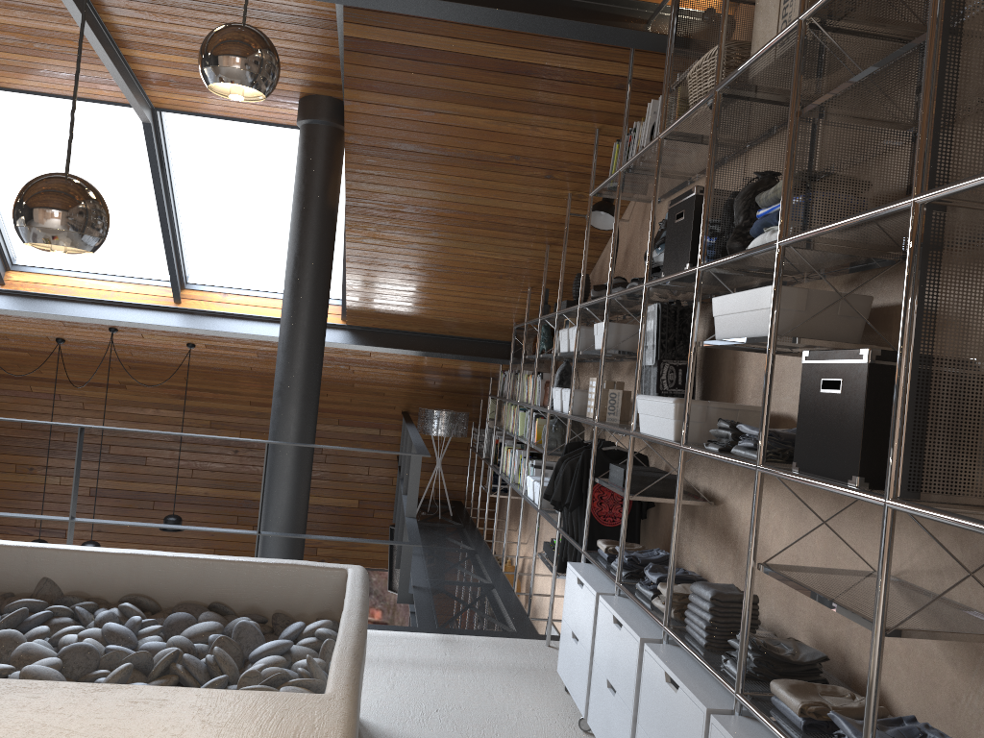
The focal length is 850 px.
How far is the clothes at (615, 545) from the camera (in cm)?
371.6
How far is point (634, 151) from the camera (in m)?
3.935
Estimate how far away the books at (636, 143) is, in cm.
393.5
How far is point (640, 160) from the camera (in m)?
3.950
